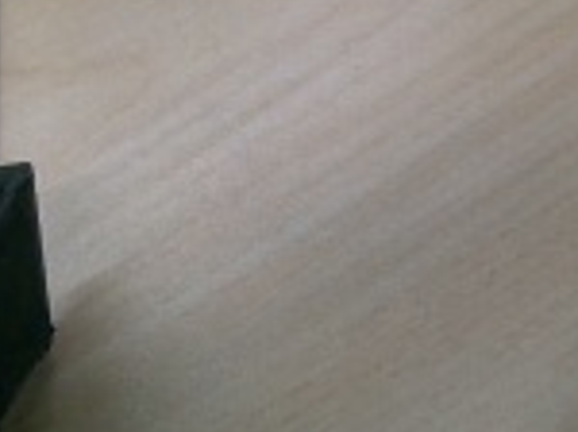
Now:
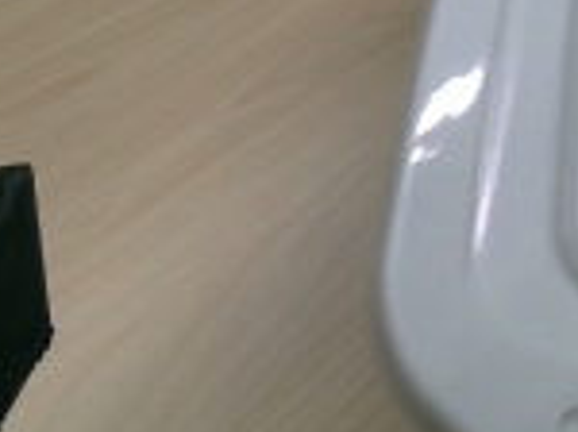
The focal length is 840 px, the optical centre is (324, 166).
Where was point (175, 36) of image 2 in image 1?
out of view
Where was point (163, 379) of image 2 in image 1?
out of view
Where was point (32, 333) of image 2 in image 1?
on the gripper
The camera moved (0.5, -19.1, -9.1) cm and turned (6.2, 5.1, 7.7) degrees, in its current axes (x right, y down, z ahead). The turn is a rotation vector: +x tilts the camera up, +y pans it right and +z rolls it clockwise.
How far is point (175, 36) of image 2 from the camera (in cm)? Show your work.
Same point in image 1: out of view, so can't triangulate
Depth ≈ 37.6 cm
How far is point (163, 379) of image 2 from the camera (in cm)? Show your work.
Same point in image 1: out of view, so can't triangulate
Depth ≈ 29.0 cm
